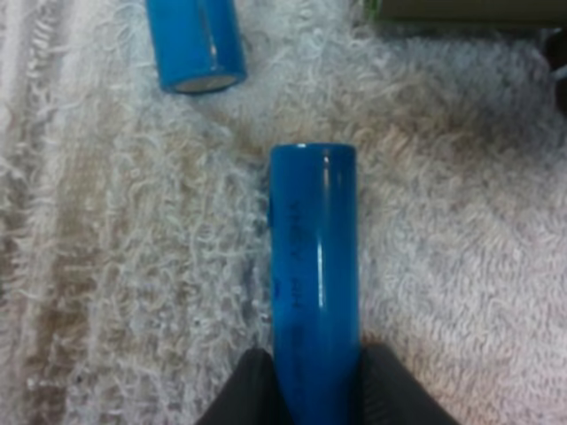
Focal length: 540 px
Query: How far from the camera would you say the white mat at 461,265 is? Measure in meters. Format: JSON
Result: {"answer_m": 0.121}
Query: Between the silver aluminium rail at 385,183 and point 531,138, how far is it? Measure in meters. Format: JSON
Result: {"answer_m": null}
Query: Locate a blue cylinder with one point. Format: JSON
Result: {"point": [314, 284]}
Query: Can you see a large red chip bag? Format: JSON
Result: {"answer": false}
